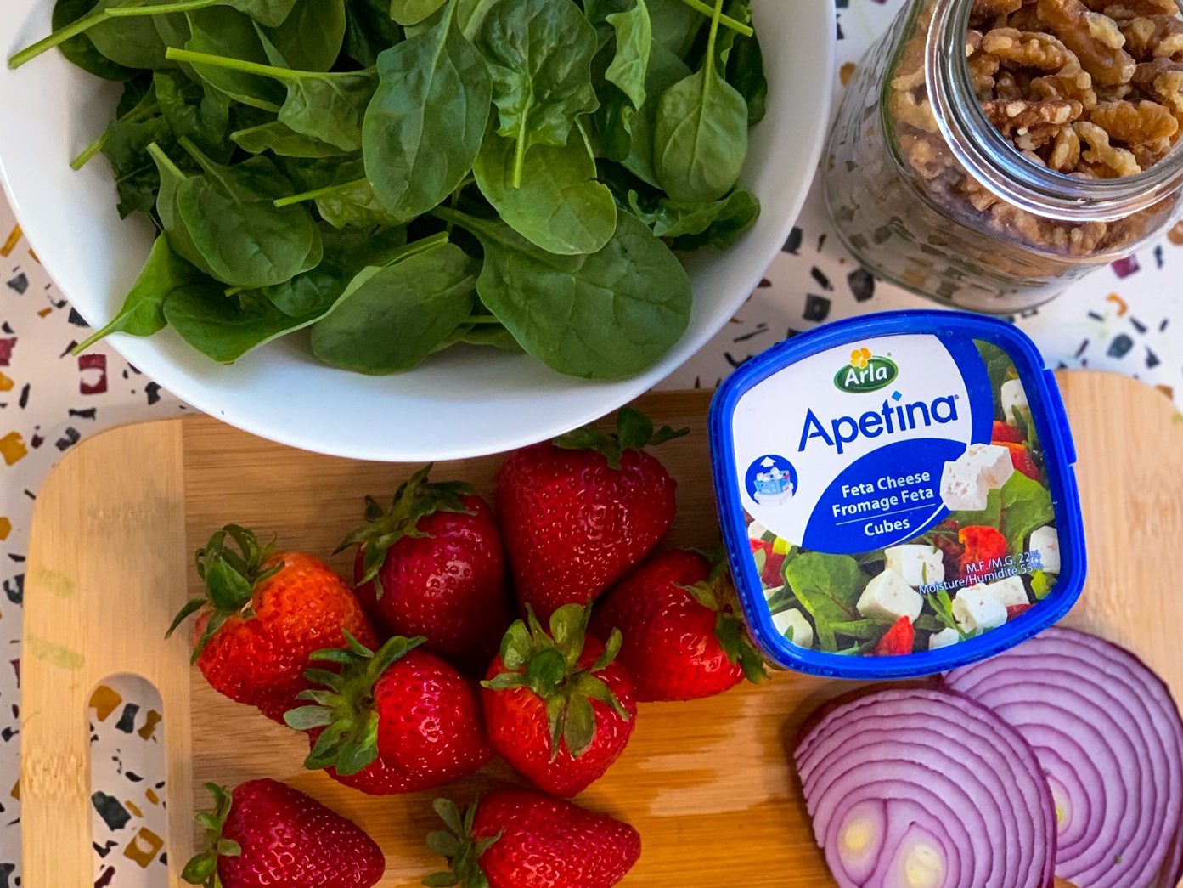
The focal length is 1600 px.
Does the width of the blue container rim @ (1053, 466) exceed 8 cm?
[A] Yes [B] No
[A]
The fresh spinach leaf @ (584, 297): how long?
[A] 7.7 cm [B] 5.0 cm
[A]
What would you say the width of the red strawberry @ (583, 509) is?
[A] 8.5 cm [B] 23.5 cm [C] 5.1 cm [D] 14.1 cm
[C]
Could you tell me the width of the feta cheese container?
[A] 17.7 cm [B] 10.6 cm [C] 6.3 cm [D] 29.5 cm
[B]
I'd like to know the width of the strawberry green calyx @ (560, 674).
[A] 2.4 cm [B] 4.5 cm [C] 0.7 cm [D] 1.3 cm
[B]
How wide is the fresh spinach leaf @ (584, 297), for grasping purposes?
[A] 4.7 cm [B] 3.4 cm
[A]
